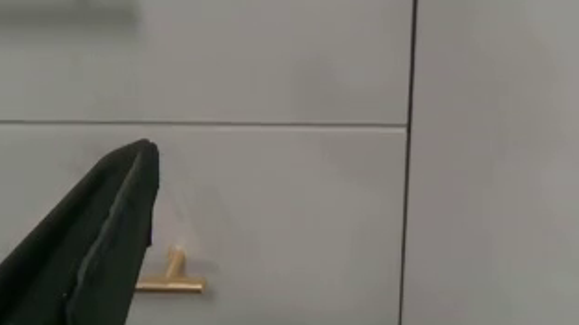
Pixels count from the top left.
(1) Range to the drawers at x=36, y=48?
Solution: 13.2 in.
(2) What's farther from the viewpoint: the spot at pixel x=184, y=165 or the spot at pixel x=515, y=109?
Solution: The spot at pixel x=184, y=165.
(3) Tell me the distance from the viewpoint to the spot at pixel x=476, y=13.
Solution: 11.5 in.
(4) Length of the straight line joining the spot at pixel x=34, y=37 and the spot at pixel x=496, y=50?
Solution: 9.5 in.
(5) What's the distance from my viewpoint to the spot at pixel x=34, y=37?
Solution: 13.1 in.
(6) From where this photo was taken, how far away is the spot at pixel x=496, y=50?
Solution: 12.0 in.
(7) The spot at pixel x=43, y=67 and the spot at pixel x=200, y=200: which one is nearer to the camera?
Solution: The spot at pixel x=43, y=67.
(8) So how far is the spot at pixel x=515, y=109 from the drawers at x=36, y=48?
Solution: 10.3 in.
